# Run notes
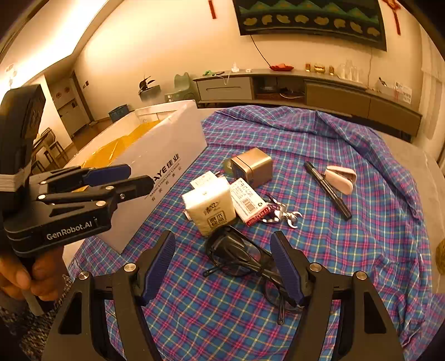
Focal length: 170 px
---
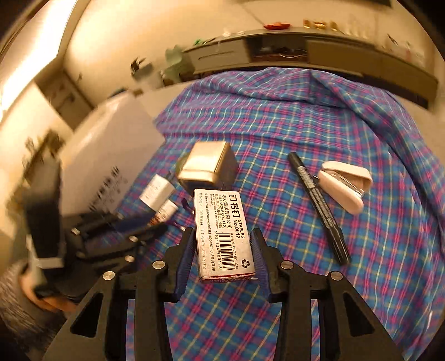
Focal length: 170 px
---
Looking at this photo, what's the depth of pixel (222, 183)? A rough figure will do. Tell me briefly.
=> 17 centimetres, roughly.
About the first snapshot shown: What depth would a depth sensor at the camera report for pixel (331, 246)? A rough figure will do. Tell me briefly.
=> About 18 centimetres from the camera.
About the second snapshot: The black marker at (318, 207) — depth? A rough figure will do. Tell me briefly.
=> Depth: 14 centimetres.
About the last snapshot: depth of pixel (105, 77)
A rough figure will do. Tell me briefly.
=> Around 232 centimetres.
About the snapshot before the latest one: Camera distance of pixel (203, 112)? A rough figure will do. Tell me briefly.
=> 60 centimetres or so.
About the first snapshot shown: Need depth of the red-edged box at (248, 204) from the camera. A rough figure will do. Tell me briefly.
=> About 22 centimetres from the camera.
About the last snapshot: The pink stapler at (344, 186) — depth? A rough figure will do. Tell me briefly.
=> The depth is 13 centimetres.
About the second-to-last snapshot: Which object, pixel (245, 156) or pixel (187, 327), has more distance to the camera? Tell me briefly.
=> Farther: pixel (245, 156)
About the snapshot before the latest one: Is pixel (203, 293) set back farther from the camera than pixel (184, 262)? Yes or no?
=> No.
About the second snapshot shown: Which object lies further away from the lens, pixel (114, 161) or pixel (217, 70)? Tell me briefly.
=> Pixel (217, 70) is further away.
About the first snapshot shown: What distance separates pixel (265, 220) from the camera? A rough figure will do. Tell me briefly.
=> Around 22 centimetres.
